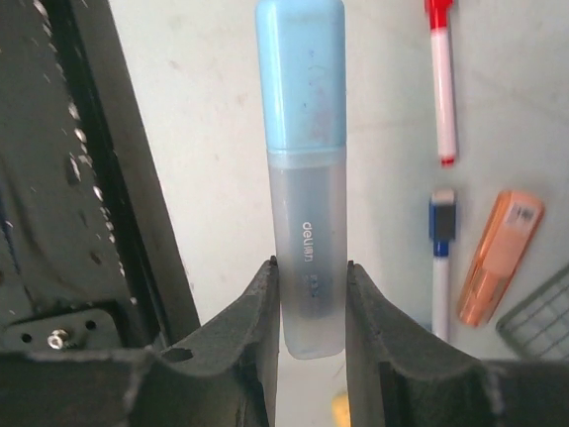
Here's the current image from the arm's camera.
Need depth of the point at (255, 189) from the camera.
about 251 millimeters
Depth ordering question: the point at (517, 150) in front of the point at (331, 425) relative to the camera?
yes
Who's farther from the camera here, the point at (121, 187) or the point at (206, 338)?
the point at (121, 187)
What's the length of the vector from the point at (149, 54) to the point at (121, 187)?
about 77 millimeters
